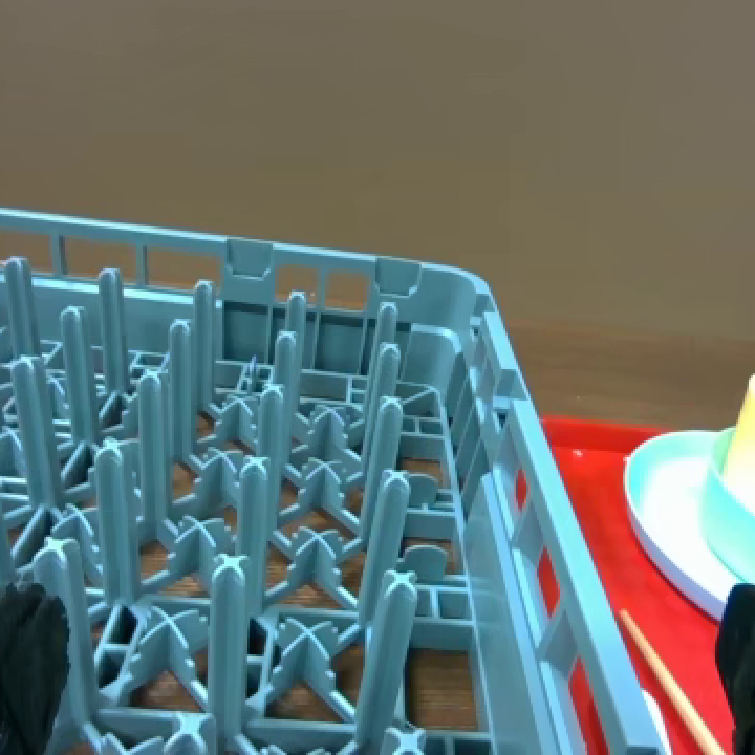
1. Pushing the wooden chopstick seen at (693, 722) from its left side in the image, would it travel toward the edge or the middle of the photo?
the edge
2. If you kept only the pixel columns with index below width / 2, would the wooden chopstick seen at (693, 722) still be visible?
no
